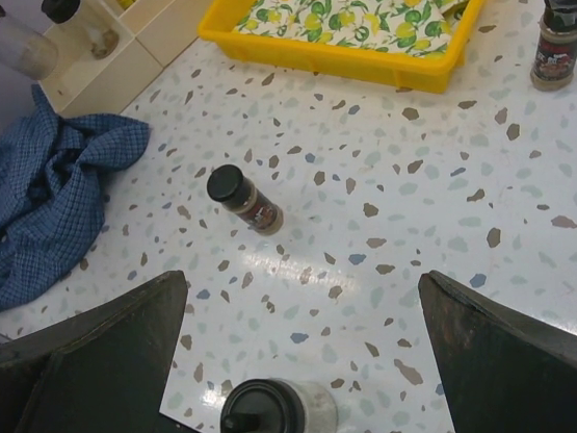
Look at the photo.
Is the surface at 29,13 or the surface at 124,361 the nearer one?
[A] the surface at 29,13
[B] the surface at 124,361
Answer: B
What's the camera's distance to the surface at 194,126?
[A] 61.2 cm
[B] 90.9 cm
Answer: A
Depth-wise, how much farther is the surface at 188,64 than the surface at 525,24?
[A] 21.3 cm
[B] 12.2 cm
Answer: A
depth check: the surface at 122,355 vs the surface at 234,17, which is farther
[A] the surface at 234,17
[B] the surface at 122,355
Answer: A
